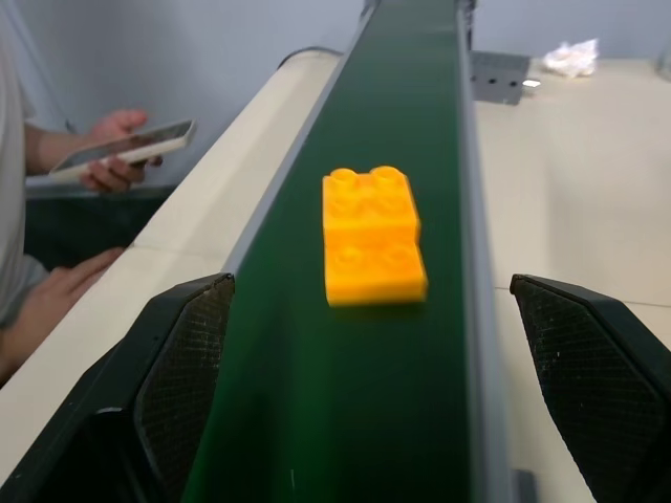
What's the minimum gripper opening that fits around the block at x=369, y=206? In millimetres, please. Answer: 30 mm
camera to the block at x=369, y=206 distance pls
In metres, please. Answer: 0.140 m
